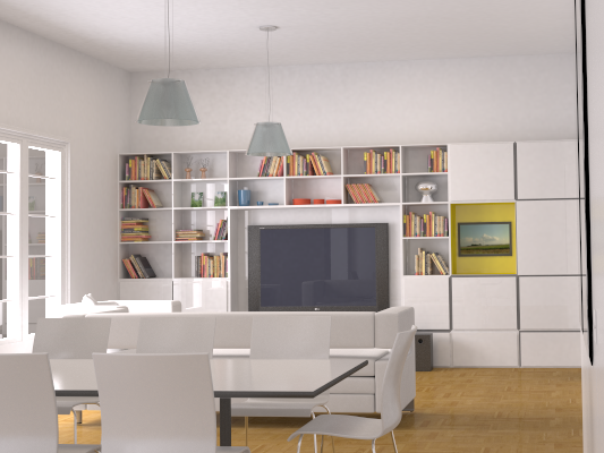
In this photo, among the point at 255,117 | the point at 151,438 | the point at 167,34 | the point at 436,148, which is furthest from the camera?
the point at 255,117

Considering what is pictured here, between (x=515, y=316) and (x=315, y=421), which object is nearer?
(x=315, y=421)

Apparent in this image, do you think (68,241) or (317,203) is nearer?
(68,241)

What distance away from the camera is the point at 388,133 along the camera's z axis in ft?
38.1

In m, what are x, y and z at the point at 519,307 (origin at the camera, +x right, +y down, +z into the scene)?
(2.37, 0.89, 10.82)

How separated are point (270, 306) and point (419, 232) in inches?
77.4

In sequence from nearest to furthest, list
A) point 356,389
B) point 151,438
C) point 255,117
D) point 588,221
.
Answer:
point 588,221, point 151,438, point 356,389, point 255,117

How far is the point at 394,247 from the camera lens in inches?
451

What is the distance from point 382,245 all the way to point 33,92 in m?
4.05

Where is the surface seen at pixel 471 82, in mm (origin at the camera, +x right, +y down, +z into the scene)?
(1946, -1658, 11364)

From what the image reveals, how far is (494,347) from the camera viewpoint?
35.6 ft

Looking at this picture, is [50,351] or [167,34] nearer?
[50,351]

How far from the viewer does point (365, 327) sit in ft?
24.1

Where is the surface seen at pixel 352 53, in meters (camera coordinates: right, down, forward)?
(0.57, -1.93, 11.17)

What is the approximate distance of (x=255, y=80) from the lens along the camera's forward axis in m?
12.0

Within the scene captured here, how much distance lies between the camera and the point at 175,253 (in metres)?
11.9

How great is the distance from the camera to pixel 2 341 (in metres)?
9.63

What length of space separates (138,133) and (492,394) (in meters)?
5.69

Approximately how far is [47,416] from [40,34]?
6.86m

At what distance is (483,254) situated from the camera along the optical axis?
441 inches

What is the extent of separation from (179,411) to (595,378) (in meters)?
1.61

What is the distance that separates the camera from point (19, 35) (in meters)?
9.96

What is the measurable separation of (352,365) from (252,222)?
22.4 ft
